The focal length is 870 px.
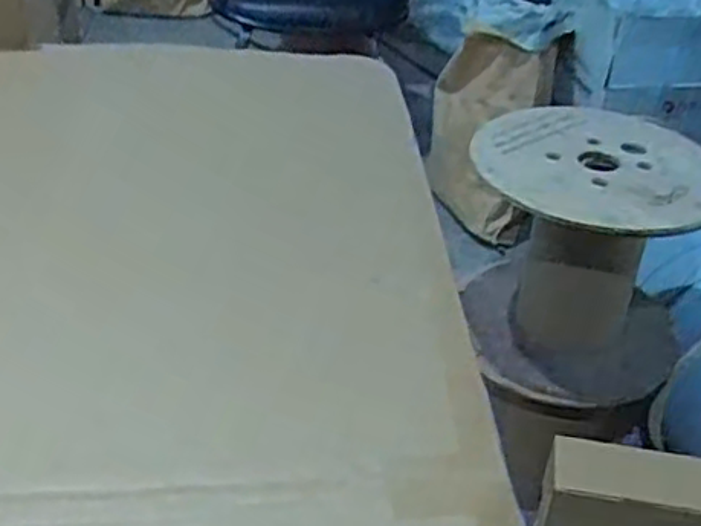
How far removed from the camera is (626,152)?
119.1 centimetres

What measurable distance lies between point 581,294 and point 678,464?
0.305 metres

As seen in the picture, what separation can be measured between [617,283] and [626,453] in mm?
292

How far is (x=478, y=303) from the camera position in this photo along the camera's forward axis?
51.17 inches

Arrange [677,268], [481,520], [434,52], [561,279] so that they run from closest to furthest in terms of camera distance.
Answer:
[481,520], [561,279], [677,268], [434,52]

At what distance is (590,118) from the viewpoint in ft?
4.080

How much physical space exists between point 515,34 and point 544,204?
2.749 ft

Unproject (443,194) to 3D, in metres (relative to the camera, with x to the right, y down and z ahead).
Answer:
(0.224, -0.163, 2.084)

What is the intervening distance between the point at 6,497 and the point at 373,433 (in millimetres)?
207

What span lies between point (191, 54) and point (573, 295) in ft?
2.233

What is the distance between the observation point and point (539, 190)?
3.618ft

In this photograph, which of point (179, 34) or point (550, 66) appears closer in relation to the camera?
point (550, 66)

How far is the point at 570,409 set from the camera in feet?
3.981

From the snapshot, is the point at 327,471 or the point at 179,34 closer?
the point at 327,471

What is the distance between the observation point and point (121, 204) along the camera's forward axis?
2.491 feet

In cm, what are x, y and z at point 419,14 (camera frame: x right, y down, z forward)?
(21.2, -76.4, 267.7)

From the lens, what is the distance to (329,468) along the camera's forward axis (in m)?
0.500

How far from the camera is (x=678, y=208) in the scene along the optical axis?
1.072 m

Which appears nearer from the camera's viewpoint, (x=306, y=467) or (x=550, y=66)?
(x=306, y=467)

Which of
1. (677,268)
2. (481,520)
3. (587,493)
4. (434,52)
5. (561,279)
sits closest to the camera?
(481,520)

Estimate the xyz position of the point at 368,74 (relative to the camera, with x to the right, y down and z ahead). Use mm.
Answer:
(21, -212, 980)

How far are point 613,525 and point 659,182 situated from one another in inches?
17.42

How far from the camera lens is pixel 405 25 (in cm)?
269.0
